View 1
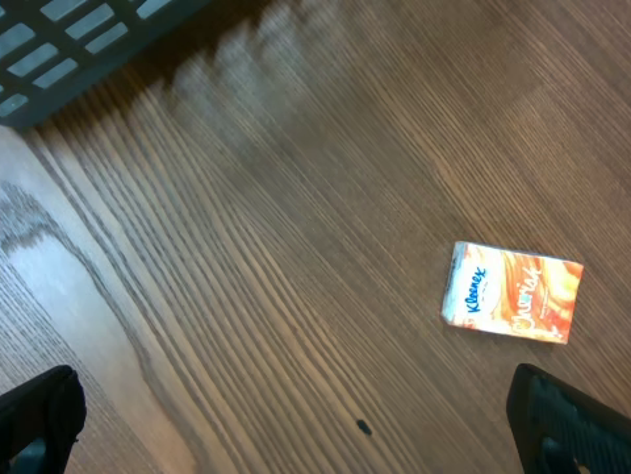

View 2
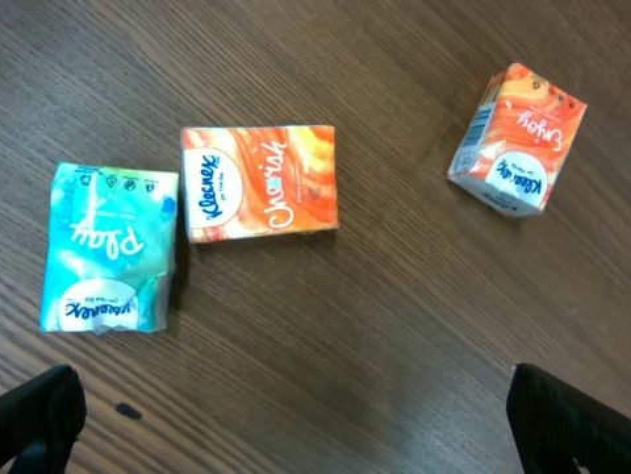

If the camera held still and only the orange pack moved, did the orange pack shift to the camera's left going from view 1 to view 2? yes
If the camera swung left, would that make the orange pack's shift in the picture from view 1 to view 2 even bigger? no
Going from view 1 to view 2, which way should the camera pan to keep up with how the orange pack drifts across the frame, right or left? left
